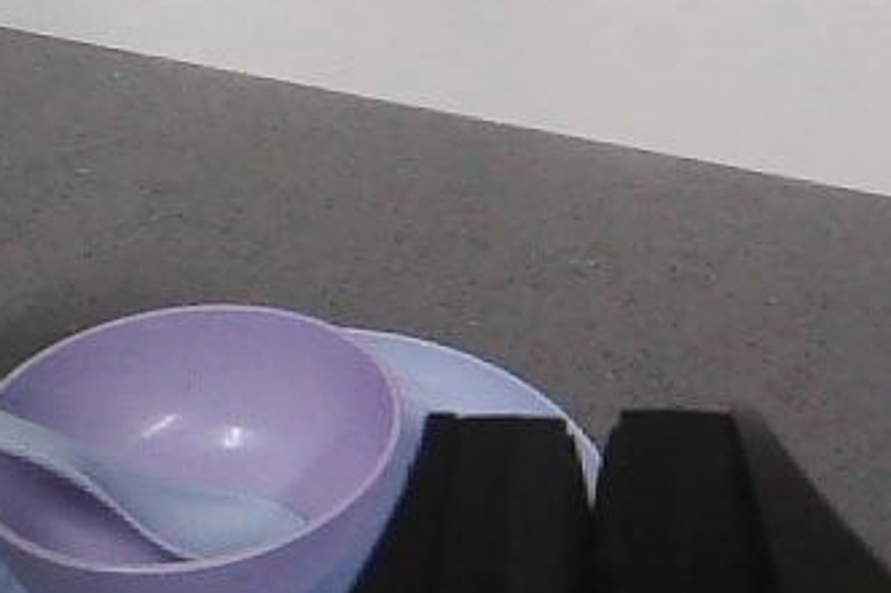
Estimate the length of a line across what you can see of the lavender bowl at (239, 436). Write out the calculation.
Actual size ≈ 13.2 cm
Edge pixels: (8, 565), (374, 362)
Size in pixels = √((374 - 8)² + (565 - 362)²) = 419 px
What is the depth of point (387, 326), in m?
0.59
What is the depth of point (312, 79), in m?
0.83
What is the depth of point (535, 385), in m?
0.57
